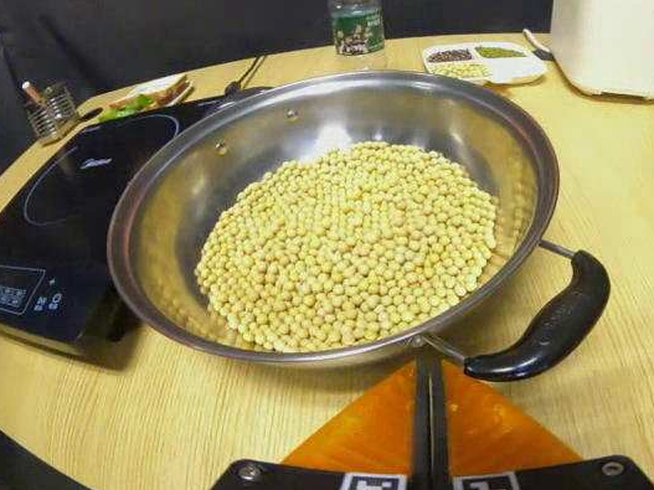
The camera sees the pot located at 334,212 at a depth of 0.25 metres.
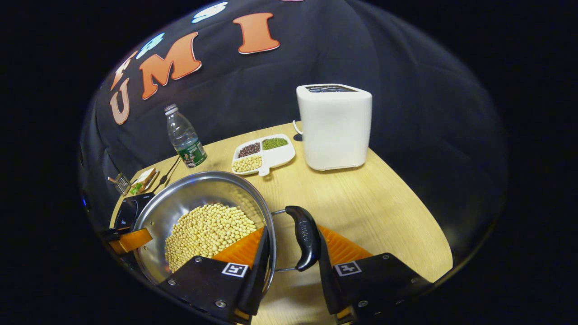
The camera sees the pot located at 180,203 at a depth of 0.19 metres.
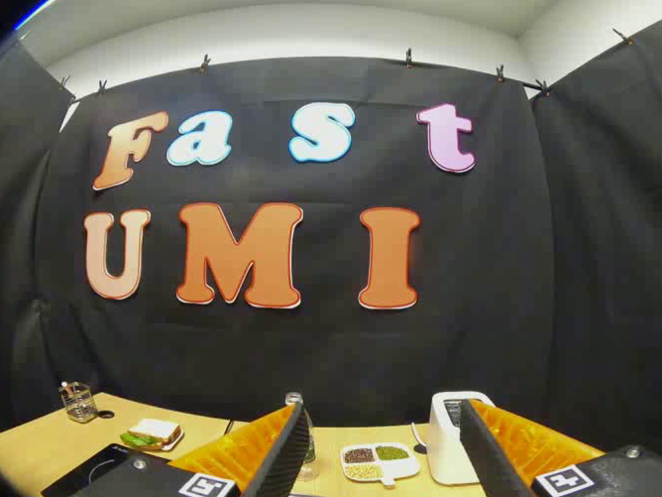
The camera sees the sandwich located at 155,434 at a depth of 0.49 metres.
